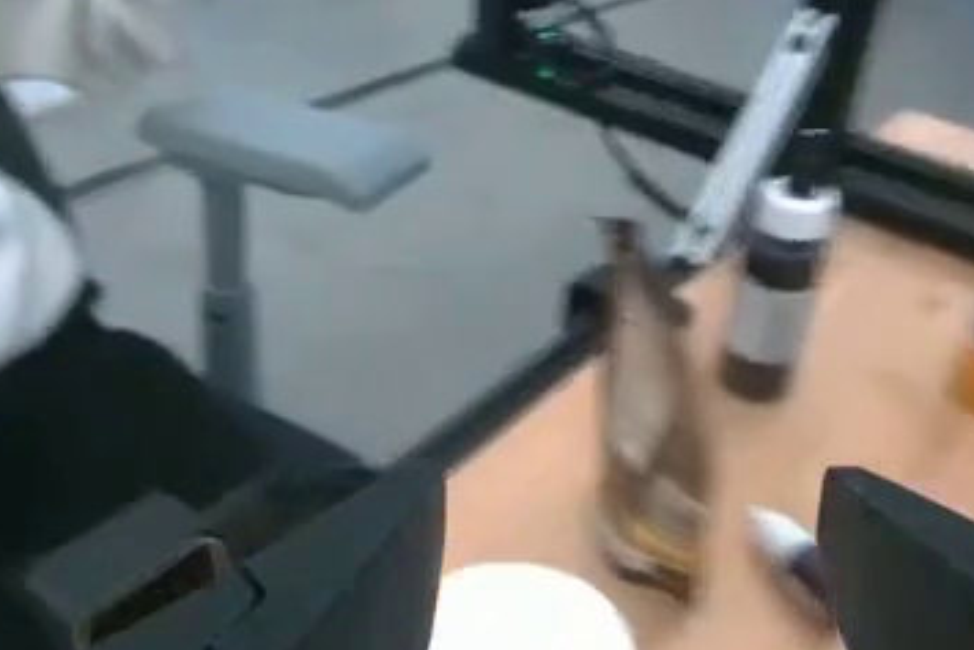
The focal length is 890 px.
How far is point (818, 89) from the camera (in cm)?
50.2
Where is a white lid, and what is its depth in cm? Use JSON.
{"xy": [797, 218], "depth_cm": 34.1}
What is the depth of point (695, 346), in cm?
42.0
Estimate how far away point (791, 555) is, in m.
0.307
